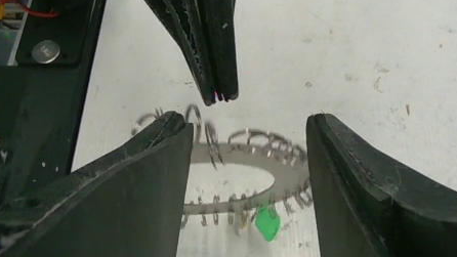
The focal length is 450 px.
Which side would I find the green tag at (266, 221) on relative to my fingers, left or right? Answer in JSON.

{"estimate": "right"}

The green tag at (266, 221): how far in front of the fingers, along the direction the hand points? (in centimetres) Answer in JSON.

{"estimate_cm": 7.6}

